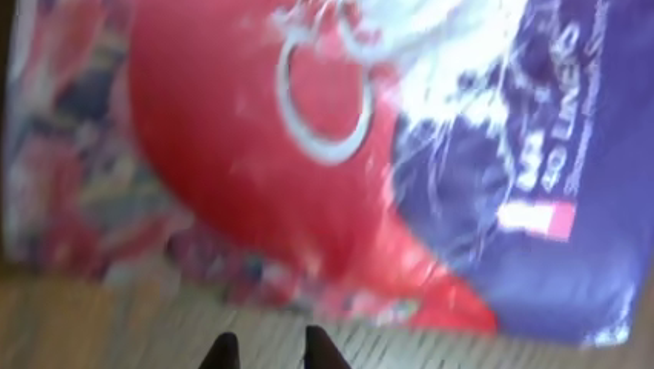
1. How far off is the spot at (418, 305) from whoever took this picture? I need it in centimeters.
9.0
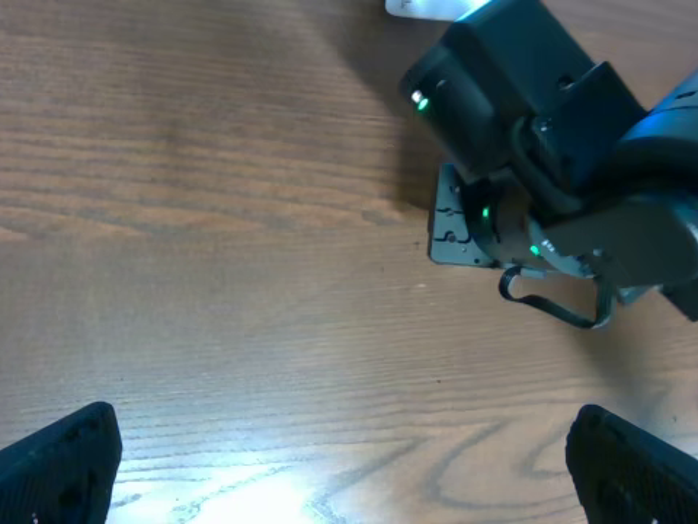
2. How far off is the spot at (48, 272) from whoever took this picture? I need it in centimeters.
31.5
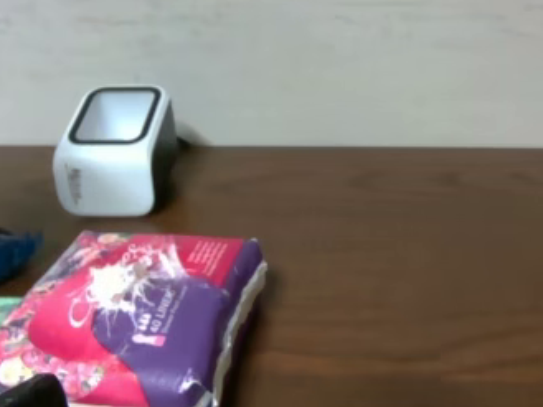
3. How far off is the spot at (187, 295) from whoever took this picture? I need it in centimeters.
29.3
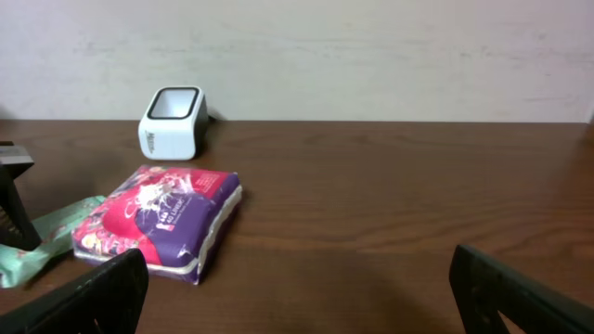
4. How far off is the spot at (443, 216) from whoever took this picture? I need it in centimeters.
35.6
